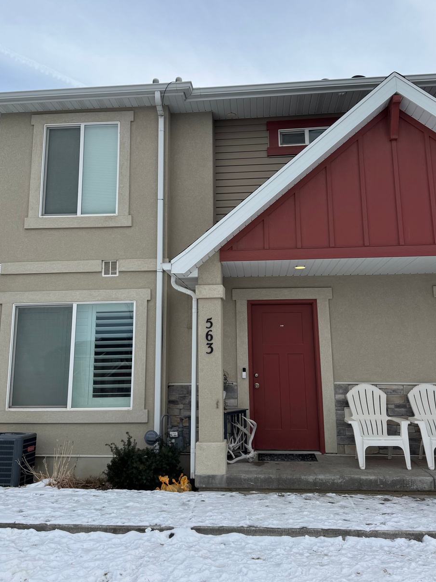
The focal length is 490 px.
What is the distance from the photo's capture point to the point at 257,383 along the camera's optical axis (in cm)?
718

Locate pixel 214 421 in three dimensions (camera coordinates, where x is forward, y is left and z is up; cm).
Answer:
(570, 5, -149)

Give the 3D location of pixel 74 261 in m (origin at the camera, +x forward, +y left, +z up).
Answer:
(6.96, 2.06, 0.42)

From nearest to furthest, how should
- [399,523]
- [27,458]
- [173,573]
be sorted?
1. [173,573]
2. [399,523]
3. [27,458]

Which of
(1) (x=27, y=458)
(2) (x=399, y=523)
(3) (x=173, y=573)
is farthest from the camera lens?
(1) (x=27, y=458)

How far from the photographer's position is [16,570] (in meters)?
3.59

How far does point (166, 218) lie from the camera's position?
7.07 m

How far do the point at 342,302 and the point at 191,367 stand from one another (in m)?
2.35

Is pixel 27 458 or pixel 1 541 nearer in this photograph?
pixel 1 541

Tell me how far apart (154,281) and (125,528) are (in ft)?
11.0

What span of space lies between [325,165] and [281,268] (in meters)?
1.44

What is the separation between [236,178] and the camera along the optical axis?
7461mm

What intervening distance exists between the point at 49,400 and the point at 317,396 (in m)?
3.77

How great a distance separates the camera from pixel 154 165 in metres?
7.12

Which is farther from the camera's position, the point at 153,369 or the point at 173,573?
the point at 153,369

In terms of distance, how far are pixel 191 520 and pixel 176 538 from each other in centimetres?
38

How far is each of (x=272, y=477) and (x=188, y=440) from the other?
1.55 metres

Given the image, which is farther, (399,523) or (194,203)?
(194,203)

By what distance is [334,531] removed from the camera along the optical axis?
14.0 ft

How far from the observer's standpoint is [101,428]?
22.0 feet

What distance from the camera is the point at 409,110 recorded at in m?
5.65

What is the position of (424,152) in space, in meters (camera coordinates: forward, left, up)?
(5.63, -2.39, 1.61)

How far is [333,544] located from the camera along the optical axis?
161 inches
